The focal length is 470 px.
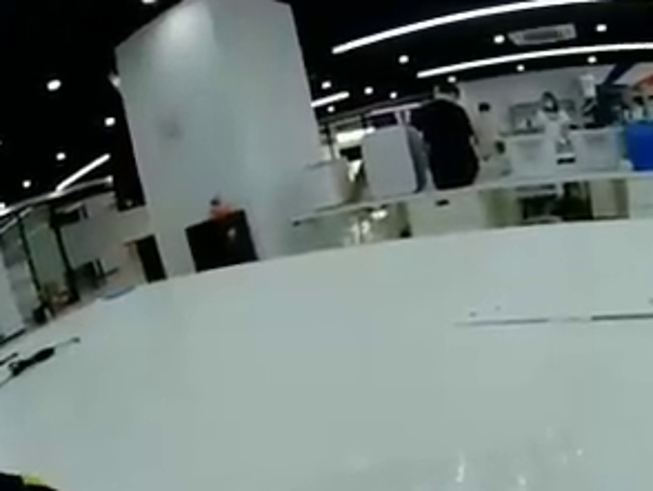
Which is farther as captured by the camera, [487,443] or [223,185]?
[223,185]

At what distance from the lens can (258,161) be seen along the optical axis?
289.5 centimetres

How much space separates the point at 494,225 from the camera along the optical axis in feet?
8.684

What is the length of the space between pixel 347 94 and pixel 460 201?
12.679 ft

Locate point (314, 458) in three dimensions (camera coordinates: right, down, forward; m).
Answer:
(-0.013, 0.175, 0.360)

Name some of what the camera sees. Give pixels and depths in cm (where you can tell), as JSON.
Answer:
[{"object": "dark cable", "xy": [5, 372]}, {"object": "strip", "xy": [636, 316], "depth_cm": 45.6}]

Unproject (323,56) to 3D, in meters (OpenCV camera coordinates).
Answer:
(-0.087, -2.234, 5.224)

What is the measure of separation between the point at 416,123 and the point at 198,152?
53.29 inches

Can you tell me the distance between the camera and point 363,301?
0.784 meters

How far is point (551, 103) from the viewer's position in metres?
5.393

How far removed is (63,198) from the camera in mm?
5629

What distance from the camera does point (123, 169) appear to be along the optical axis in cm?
333.5

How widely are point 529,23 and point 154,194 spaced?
4823 millimetres

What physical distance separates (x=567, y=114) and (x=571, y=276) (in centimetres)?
575.2

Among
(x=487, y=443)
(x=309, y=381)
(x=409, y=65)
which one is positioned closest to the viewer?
(x=487, y=443)

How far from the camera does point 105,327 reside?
3.806ft

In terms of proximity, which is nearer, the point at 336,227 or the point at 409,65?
the point at 336,227

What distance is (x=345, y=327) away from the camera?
67.4 cm
